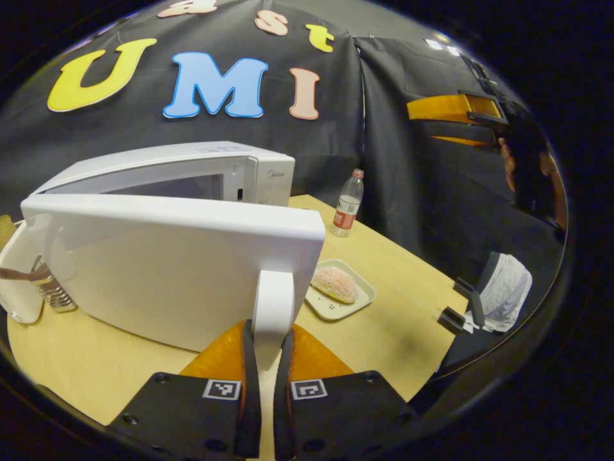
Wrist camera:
Is the spot at pixel (419, 190) further away from the camera than the spot at pixel (205, 273)? Return a boolean.
=> true
Is the spot at pixel (220, 166) further back in the scene than the spot at pixel (271, 214)? Return a boolean.
=> true
Which of the spot at pixel (320, 161) and the spot at pixel (276, 262) is at the front, depth-wise? Reply in plain English.
=> Closer: the spot at pixel (276, 262)
What's the depth of the spot at pixel (121, 230) in this frame? Roughly is fine. Reply in plain English.
=> Estimated at 0.10 meters.
Work out how far the spot at pixel (320, 161) is from the spot at pixel (121, 230). Roughly is fine. Reply in plain English.
=> Best guess: 0.90 meters.
